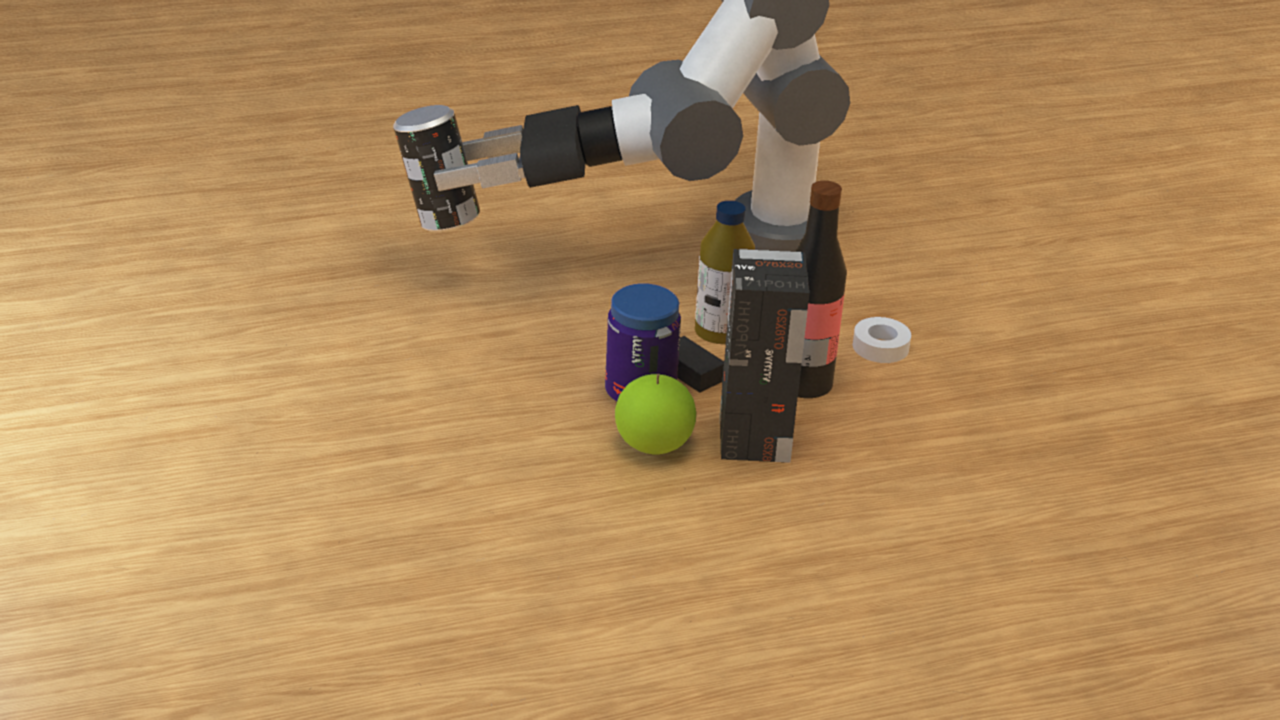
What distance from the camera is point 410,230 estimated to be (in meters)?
2.171

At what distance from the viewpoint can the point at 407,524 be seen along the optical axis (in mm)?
1728

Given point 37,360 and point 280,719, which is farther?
point 37,360

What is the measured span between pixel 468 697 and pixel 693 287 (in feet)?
2.256

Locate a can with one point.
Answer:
(428, 155)

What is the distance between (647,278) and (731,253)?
0.187 m

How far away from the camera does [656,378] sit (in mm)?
1815

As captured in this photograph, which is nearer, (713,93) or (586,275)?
(713,93)

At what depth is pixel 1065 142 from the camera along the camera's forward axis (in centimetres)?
243.3

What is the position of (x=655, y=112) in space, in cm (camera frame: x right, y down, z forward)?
(1.6, -25.5, 192.4)

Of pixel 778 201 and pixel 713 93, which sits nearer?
pixel 713 93

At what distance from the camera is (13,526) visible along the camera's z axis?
1701mm

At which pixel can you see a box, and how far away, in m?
(698, 366), 1.922 m

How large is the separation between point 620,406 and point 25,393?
60.1 cm

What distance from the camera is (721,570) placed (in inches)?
66.69

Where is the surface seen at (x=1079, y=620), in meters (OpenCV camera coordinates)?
(0.391, 0.232, 1.659)

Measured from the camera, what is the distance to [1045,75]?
2.601 metres

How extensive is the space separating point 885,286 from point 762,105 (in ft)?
0.818

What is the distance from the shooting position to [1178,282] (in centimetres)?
215.2
